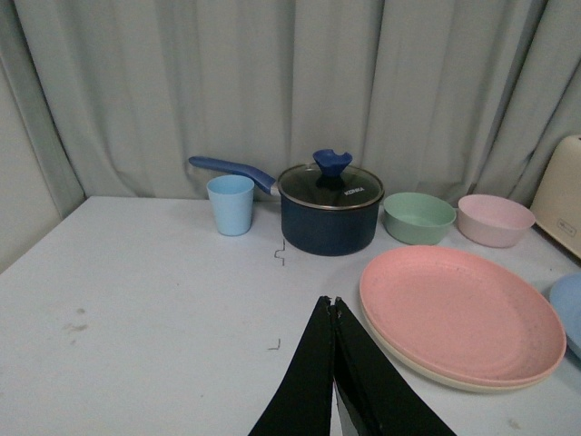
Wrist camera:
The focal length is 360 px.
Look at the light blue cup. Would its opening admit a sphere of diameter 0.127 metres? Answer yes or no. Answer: No
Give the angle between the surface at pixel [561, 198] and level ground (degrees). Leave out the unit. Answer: 89
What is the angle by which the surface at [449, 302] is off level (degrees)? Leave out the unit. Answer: 1
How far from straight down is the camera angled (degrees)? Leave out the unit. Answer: 60
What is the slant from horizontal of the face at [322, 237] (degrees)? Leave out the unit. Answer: 83
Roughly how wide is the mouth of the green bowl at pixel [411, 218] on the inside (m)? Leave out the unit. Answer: 0.108
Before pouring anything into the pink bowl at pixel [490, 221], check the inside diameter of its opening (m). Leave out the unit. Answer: 0.116
